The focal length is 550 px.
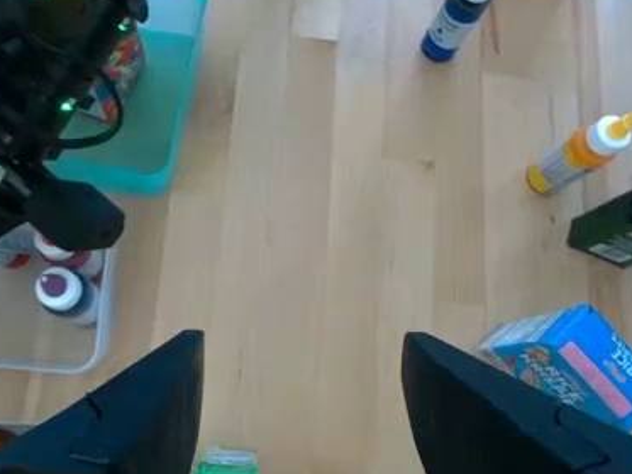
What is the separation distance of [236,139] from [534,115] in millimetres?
286

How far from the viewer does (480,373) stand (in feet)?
0.285

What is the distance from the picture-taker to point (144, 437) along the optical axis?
66 mm

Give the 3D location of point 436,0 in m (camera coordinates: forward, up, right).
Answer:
(0.573, 0.235, 0.117)

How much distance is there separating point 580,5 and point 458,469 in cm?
63.1

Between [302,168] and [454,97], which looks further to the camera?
[454,97]

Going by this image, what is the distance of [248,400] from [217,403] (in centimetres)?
2.5

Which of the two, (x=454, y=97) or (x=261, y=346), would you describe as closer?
(x=261, y=346)

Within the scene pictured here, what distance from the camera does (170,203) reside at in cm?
47.1

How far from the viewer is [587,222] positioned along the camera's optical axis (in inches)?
19.71

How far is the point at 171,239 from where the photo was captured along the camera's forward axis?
463 millimetres

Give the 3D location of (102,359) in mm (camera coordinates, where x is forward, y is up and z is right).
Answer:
(425, -100, -174)

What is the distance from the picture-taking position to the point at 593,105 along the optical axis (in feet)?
1.864

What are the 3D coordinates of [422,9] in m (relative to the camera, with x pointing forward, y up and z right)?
(0.567, 0.225, 0.103)

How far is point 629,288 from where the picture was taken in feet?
1.710

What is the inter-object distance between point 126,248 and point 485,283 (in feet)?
1.029

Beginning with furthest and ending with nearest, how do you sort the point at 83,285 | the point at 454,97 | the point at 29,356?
the point at 454,97 > the point at 29,356 > the point at 83,285

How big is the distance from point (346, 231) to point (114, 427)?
432mm

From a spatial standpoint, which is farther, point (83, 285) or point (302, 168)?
point (302, 168)

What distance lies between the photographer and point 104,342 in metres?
0.403

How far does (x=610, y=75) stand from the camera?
22.88 inches

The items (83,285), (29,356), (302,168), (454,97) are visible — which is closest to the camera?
(83,285)

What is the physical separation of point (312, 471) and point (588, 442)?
0.401 m
